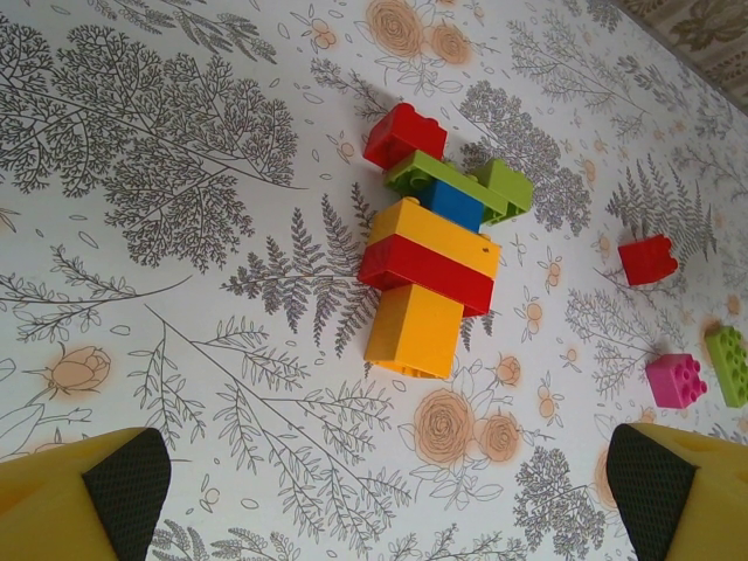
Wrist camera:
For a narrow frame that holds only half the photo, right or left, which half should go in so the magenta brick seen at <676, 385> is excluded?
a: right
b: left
b: left
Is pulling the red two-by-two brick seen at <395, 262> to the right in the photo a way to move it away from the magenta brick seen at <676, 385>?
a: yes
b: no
b: no
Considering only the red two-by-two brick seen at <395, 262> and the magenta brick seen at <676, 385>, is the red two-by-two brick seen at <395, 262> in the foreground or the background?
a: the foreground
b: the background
a: the foreground
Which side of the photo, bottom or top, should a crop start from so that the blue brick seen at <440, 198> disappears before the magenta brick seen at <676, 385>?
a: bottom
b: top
b: top
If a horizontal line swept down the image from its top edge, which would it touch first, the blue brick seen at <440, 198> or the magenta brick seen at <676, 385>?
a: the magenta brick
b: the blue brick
b: the blue brick
